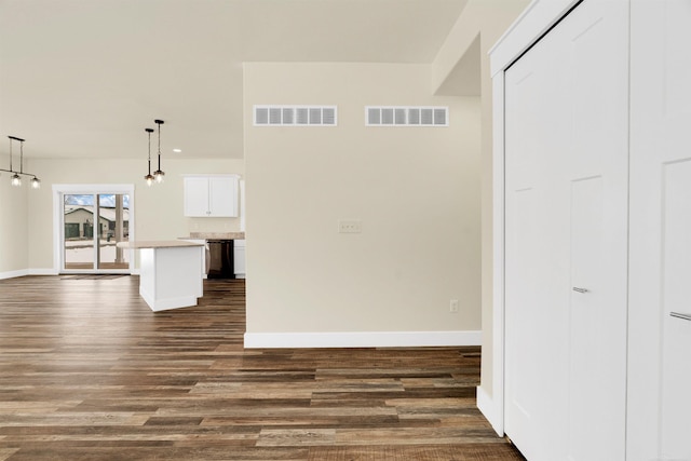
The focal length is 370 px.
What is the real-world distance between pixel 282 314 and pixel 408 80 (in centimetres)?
259

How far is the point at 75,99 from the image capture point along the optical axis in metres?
4.64

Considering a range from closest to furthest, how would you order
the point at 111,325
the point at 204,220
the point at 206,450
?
the point at 206,450, the point at 111,325, the point at 204,220

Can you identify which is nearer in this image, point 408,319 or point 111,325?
point 408,319

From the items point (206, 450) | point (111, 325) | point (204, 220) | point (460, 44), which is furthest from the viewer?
point (204, 220)

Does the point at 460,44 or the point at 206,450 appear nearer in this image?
the point at 206,450

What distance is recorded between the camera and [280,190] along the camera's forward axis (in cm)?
360

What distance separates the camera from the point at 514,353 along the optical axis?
2002mm

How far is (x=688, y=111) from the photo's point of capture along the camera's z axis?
3.30ft

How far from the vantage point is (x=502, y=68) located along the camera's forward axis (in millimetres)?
2057

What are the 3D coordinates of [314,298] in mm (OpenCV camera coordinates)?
(-298, 659, 3621)

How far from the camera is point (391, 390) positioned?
105 inches

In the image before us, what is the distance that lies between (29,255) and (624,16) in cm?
1134

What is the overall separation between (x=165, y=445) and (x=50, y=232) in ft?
29.7

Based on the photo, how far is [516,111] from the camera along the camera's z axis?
6.43 feet

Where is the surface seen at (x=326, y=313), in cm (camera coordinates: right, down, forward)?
(-18, 81, 362)

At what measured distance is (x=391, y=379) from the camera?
2869 mm

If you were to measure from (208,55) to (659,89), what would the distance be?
3.40 metres

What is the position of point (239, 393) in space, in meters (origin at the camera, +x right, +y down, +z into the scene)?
(-0.76, 1.16, 2.65)

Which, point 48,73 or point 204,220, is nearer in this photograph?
point 48,73

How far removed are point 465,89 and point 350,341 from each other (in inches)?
104

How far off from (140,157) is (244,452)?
822 cm

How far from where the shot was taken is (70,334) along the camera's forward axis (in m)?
4.09
